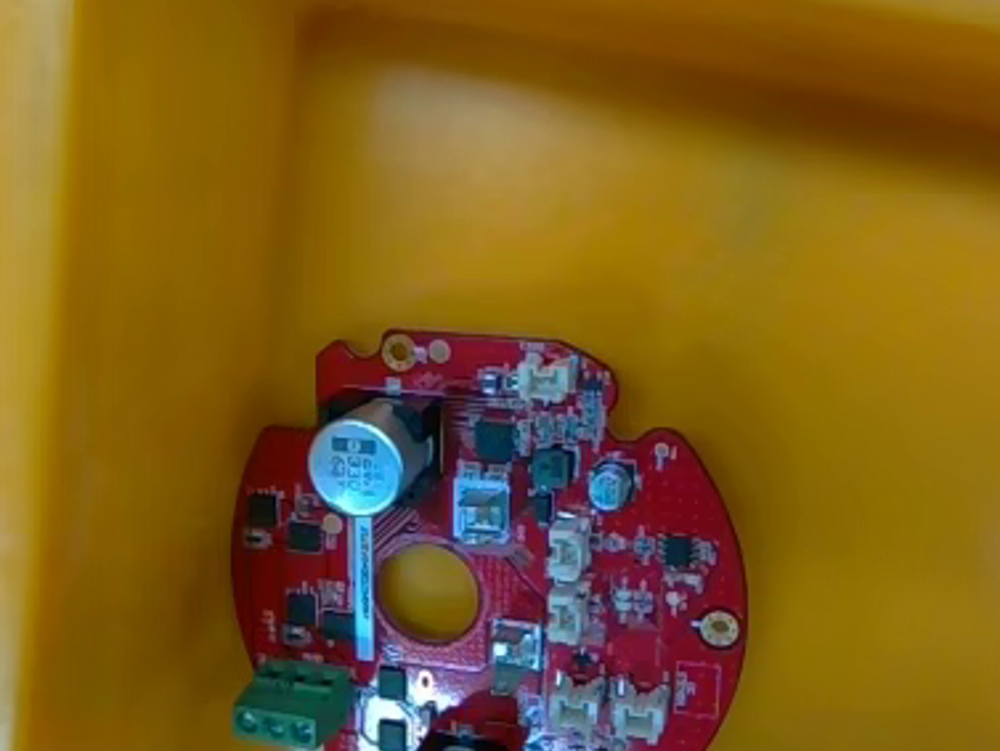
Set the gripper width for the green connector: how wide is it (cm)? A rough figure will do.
2

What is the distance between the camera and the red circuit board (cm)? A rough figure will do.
17

